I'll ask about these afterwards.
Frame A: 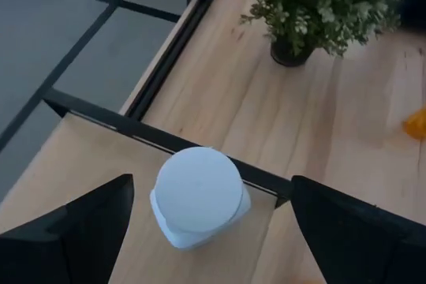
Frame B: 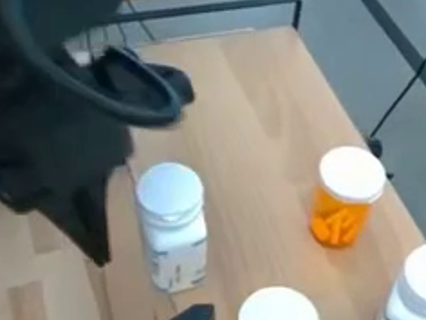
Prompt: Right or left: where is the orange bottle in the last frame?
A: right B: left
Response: A

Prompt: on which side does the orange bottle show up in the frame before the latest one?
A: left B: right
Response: B

